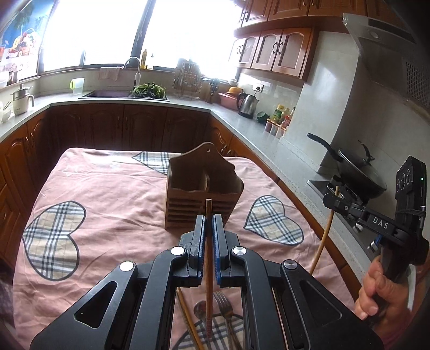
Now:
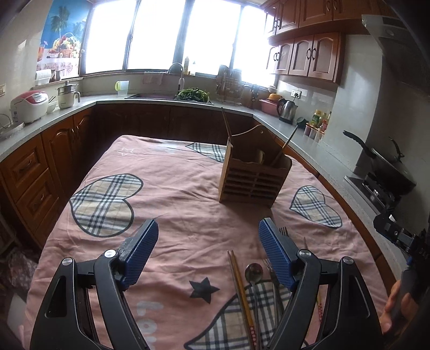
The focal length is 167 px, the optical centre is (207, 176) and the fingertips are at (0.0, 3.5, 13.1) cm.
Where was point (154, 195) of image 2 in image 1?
[97, 228]
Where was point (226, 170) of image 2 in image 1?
[167, 199]
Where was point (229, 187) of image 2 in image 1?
[172, 215]
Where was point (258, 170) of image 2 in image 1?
[203, 198]
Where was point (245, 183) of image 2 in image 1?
[190, 211]
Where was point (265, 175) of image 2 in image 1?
[212, 201]
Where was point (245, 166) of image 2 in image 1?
[188, 195]
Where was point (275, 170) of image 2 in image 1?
[224, 195]
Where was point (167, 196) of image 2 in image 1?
[109, 228]
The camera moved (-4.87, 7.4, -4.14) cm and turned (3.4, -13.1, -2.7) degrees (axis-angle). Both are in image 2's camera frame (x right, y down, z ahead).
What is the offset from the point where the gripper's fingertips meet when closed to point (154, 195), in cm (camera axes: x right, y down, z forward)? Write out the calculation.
In image 1: (97, 228)
Lens distortion: too large to triangulate
Depth: about 36.6 cm
Right of the camera: about -12.0 cm
Down from the camera: about 4.3 cm
From the fingertips = (right, down, depth) - fingertips = (-12.0, 4.3, 36.6) - (0.0, 3.5, 13.1) = (-12.0, 0.8, 23.5) cm
Between the fingers? no
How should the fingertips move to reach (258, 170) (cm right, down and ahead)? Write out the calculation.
In image 1: (203, 198)
Lens distortion: small
With the camera's turn undone = (203, 198) rotated by (-3.4, 13.1, 2.7) degrees = (240, 209)
Parallax in y = 209 - 170 = 39 px
Pixels from centre = 209 - 176 = 33 px
Depth = (focal length * move down - pixels from centre * move ahead) / parallax = (167 * 7.4 - 33 * (-4.14)) / 39 = (1235.8 - (-136.62)) / 39 = 1372.42 / 39 = 35.2 cm
Right of the camera: about 11.3 cm
Down from the camera: about -1.4 cm
From the fingertips = (right, down, depth) - fingertips = (11.3, -1.4, 35.2) - (0.0, 3.5, 13.1) = (11.3, -4.9, 22.1) cm
Between the fingers? no
